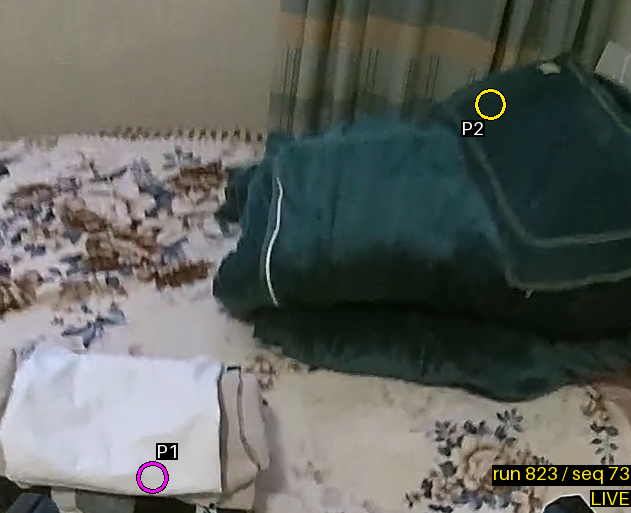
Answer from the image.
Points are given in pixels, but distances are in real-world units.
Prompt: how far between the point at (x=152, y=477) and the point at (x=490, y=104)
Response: 0.90 meters.

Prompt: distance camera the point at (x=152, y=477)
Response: 0.52 meters.

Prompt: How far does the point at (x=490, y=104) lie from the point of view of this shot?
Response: 1.06 meters.

